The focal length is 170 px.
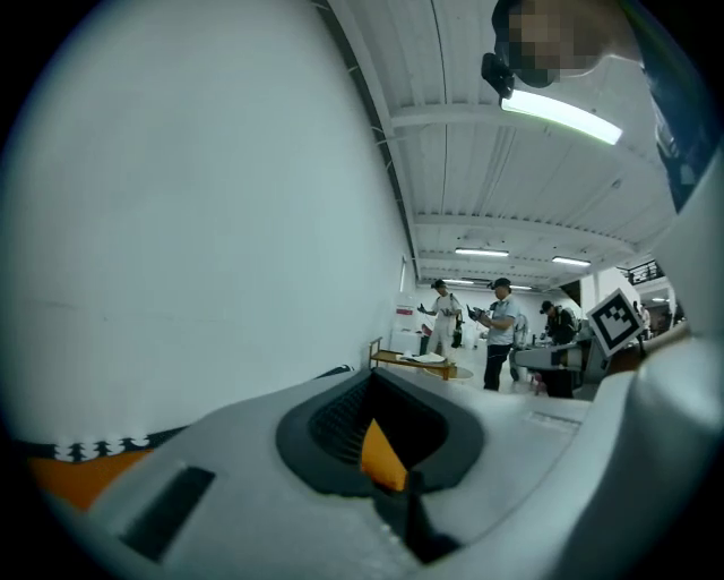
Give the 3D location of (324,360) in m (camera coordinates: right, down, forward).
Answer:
(-0.219, 0.412, 0.881)

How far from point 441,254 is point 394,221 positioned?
2319 mm

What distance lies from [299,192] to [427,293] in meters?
4.64

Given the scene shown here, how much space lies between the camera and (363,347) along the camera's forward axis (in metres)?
1.48

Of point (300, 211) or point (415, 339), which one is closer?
point (300, 211)

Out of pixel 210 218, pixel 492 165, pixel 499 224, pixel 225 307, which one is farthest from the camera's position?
pixel 499 224

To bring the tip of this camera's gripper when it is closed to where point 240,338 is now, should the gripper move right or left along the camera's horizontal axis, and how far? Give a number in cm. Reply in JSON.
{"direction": "left", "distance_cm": 37.5}

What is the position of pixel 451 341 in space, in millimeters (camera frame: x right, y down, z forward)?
(1425, 903, 2520)

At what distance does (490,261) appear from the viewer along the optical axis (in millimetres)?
3670

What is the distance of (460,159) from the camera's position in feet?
4.97

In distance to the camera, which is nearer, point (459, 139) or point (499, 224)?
point (459, 139)

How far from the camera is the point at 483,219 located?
7.801ft

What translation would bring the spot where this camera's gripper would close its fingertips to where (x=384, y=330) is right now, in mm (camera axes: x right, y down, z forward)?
(255, 528, 2077)

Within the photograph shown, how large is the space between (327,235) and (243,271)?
0.48 meters

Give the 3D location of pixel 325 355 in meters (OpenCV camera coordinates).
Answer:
(-0.213, 0.381, 0.889)

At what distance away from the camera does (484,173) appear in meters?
1.61

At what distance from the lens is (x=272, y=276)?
0.54 meters

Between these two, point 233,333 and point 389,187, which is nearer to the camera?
point 233,333

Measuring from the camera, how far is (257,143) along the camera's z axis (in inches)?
15.30

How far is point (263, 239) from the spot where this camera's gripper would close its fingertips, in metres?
0.54

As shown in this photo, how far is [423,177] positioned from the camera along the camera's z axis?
192.5 cm

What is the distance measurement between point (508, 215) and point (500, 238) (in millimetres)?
774

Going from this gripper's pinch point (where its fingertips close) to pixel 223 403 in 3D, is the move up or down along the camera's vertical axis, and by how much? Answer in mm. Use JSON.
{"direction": "down", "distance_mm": 291}

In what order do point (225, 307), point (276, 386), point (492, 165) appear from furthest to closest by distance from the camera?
point (492, 165) → point (276, 386) → point (225, 307)

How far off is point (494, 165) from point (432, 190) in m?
0.89

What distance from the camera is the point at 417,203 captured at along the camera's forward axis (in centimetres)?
248.0

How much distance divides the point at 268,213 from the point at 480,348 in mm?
5430
